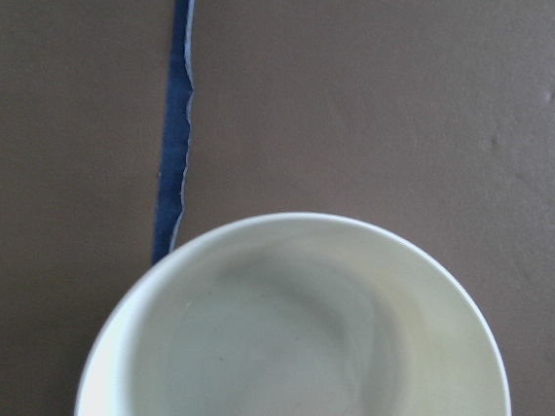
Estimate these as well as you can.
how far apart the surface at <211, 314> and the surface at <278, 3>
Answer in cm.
11.8 cm.

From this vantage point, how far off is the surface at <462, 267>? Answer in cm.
17.6 cm.

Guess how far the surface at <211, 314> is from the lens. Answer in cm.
16.3 cm.

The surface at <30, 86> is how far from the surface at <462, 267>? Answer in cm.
17.6 cm.

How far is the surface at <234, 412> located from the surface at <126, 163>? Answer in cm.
10.0 cm.

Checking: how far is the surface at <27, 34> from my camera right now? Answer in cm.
16.4 cm.

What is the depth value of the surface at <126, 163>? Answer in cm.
16.6 cm.

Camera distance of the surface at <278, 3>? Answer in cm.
17.1 cm.

